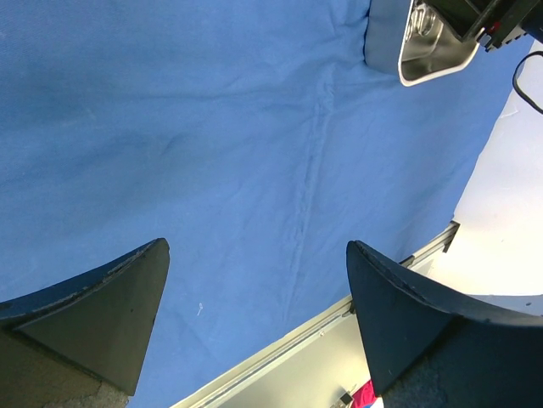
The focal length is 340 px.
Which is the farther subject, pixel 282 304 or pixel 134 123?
pixel 282 304

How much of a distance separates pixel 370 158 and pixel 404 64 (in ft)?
0.379

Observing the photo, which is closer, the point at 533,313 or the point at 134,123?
the point at 134,123

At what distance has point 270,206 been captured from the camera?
34.4 centimetres

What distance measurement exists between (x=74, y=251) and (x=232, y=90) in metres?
0.162

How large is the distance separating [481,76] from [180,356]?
59.1cm

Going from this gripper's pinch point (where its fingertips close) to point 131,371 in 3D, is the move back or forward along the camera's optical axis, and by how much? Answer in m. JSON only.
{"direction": "back", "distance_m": 0.039}

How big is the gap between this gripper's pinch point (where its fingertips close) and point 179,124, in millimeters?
130

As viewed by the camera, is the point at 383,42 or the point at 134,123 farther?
the point at 383,42

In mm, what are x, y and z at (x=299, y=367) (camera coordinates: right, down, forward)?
(55, 298, 621)

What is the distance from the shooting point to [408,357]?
0.276ft

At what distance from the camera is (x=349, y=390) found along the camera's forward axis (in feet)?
3.191

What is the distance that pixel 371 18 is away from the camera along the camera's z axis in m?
0.299

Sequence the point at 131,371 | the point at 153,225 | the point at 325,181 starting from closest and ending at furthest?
the point at 131,371, the point at 153,225, the point at 325,181

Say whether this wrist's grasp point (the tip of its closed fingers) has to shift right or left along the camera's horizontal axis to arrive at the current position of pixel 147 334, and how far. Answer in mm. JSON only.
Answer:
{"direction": "left", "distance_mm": 41}

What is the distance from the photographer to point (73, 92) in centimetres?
18.6

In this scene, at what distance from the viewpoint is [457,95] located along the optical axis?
1.634ft

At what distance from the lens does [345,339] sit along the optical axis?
716 mm

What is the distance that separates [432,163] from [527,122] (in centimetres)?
30.4

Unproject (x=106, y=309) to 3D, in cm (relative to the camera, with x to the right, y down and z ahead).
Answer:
(-4.6, 2.9, 9.3)

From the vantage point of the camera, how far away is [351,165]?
404 mm

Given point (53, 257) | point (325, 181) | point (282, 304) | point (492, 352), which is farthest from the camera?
point (282, 304)

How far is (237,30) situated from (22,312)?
0.715 feet

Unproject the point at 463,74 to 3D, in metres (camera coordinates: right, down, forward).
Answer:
(0.280, -0.193, 0.477)

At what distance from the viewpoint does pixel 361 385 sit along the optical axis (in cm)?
104.0

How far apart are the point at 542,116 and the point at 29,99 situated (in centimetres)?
84.1

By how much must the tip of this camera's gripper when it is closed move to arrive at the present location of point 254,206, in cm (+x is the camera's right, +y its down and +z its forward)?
(-1.0, -1.8, 18.0)
